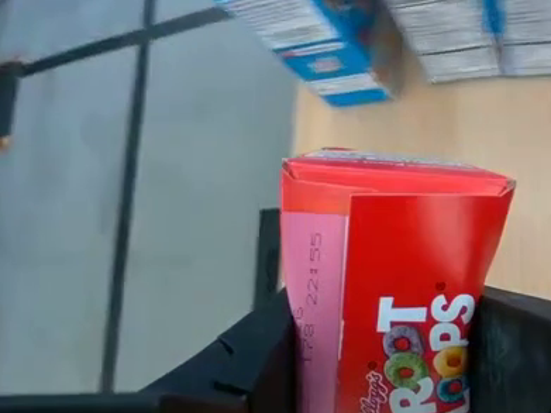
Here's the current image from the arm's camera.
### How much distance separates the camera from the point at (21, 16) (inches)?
103.0 inches

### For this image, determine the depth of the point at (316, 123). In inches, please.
11.7 inches

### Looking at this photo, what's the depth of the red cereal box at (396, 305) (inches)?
3.1 inches

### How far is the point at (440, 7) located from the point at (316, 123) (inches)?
4.6 inches

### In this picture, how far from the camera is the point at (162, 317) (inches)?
64.8 inches

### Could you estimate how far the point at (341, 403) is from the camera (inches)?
3.2 inches

